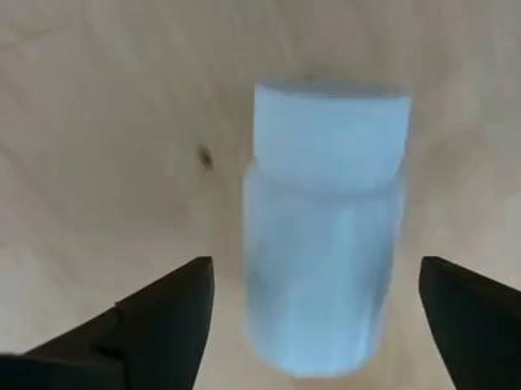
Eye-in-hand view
Question: Looking at this photo, what's the depth of the surface at (40,94)?
Answer: 105 millimetres.

Question: i need the depth for the surface at (341,353)
Answer: 108 millimetres.

Question: What's the distance from my viewpoint to the small white bottle at (324,240)?
Answer: 97 millimetres.

Question: I'd like to know the distance between the small white bottle at (324,240) and the surface at (40,94).
Answer: 81 millimetres.

Question: closer to camera: the surface at (338,160) or the surface at (63,344)?
Answer: The surface at (63,344).

Question: is the camera less than 50 millimetres away from the surface at (92,70)
Answer yes or no.
Answer: No.

Question: 50 millimetres — is the surface at (233,56) closer than that to the camera? Answer yes or no.
Answer: No.

